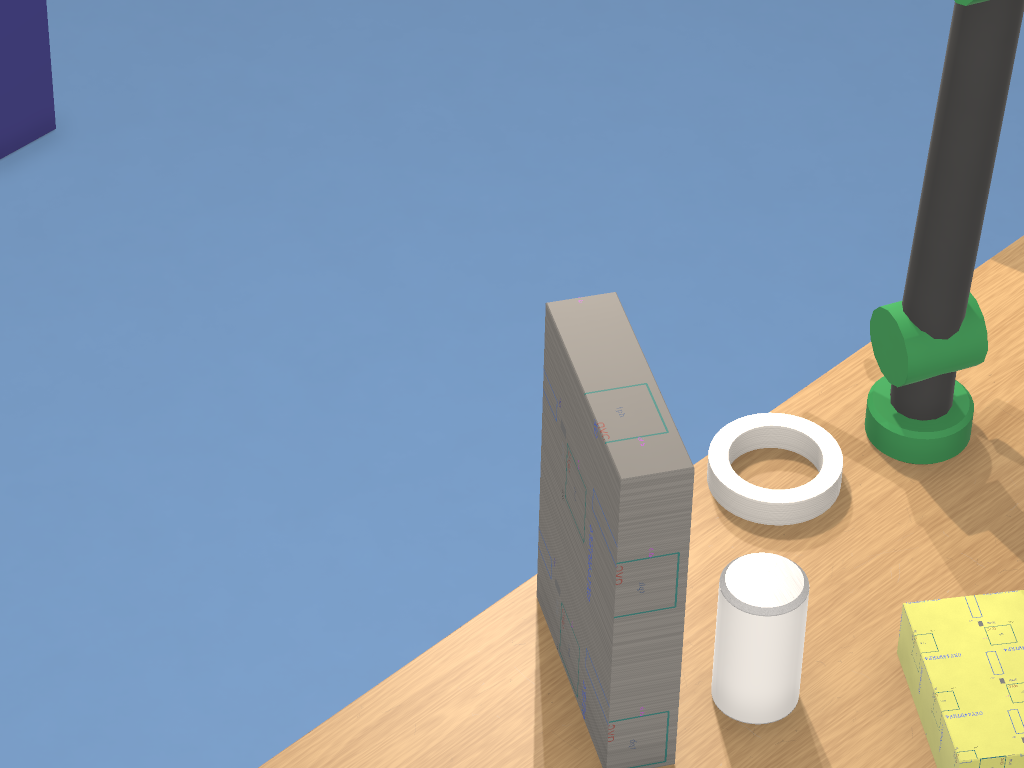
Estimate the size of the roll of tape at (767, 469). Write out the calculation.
True size ≈ 10.8 cm
Opposite edges: (707, 469), (842, 469)
Size in the image = 842 - 707 = 135 px
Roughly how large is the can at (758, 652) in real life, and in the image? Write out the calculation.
True size ≈ 13.3 cm
Opposite edges: (753, 723), (766, 553)
Size in the image = sqrt((766 - 753)^2 + (723 - 553)^2) = 170 px
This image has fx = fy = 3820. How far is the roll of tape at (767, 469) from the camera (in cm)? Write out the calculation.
Depth = focal length * true size / size in the image = 3820 * 10.8 / 135 = 305.6 cm
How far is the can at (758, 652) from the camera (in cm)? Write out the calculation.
Depth = focal length * true size / size in the image = 3820 * 13.3 / 170 = 298.9 cm
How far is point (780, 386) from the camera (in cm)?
450.6
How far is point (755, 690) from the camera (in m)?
2.825
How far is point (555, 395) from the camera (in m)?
2.774
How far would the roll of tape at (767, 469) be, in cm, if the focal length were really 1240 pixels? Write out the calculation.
Depth = focal length * true size / size in the image = 1240 * 10.8 / 135 = 99.2 cm
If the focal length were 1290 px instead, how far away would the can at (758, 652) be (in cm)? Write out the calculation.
Depth = focal length * true size / size in the image = 1290 * 13.3 / 170 = 100.9 cm
